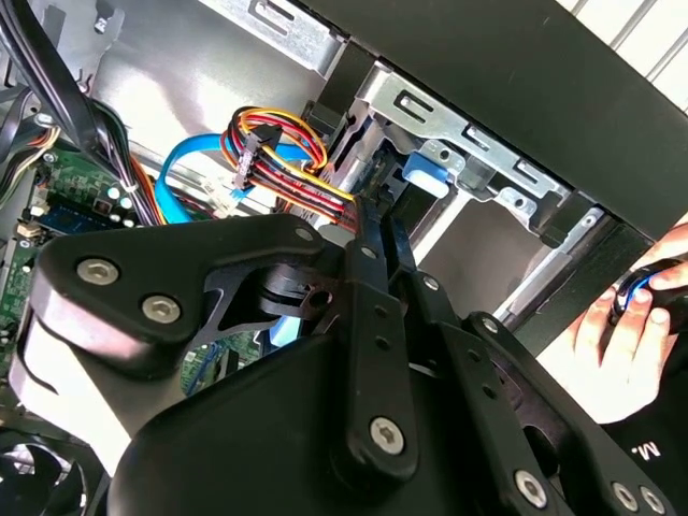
Q: Tell me the distance from the viewpoint to point [664, 205]. Roughly is fine.
A: 144 mm
Q: What's the depth to point [375, 227]? Roughly is fine.
A: 138 mm
Q: Is point [54, 18] nearer than 480 mm to the camera or not?
A: yes
Q: Could you work out the distance between point [375, 227] and point [475, 111]? Roughly is fine.
A: 46 mm
Q: Which is further into the scene, point [281, 180] or point [592, 68]?
A: point [281, 180]
Q: For this image, determine the depth of point [475, 111]. Roughly is fine.
A: 124 mm
Q: How far are point [281, 180] and point [54, 18] from each other? Roughly is fine.
A: 151 mm
Q: Estimate the distance from the camera to point [16, 198]. Roughly is fine.
A: 292 mm
